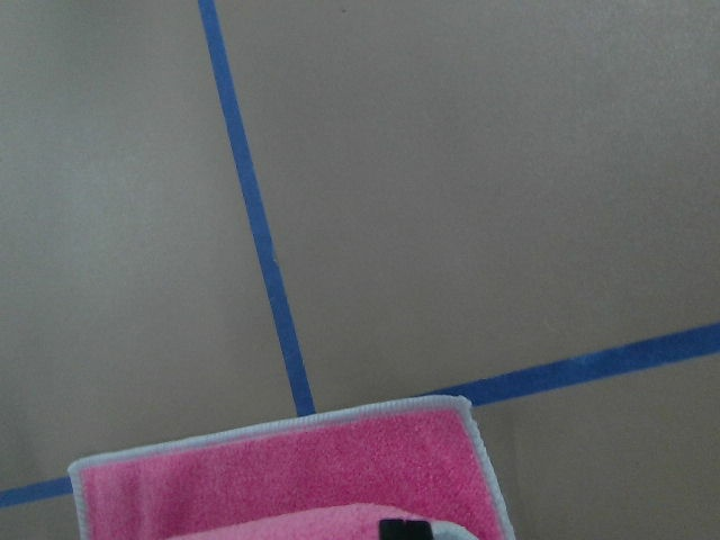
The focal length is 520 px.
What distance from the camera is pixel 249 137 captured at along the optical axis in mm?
272

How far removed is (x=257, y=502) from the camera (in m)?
0.251

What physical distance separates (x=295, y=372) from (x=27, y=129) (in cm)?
25.5

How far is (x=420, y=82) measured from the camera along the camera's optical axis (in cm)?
23.8

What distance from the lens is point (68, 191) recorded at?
0.324 metres

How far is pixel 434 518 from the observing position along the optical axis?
217 millimetres

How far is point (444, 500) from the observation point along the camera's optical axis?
0.709ft

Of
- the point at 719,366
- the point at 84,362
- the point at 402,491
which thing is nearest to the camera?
the point at 719,366

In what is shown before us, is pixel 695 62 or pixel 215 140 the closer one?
pixel 695 62

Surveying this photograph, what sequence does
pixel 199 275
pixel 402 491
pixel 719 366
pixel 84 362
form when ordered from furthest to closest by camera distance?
pixel 84 362, pixel 199 275, pixel 402 491, pixel 719 366

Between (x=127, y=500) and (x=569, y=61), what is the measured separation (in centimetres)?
30.9

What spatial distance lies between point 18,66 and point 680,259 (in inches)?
16.11

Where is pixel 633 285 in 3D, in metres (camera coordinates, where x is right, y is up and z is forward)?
(0.104, -0.006, 0.197)

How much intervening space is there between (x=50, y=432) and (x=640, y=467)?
1.039 ft

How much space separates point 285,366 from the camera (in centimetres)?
25.3

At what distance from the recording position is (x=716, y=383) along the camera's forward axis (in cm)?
18.4

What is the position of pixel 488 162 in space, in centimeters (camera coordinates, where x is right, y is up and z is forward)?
(5.6, 4.6, 22.3)

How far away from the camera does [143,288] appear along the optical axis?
29.3 centimetres

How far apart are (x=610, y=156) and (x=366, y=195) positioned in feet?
0.339

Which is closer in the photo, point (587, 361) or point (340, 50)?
point (587, 361)

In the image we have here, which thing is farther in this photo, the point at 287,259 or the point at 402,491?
the point at 287,259

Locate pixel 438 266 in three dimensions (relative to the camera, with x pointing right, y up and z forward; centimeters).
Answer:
(3.5, 0.1, 22.7)

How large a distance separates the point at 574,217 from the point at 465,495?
0.121 metres
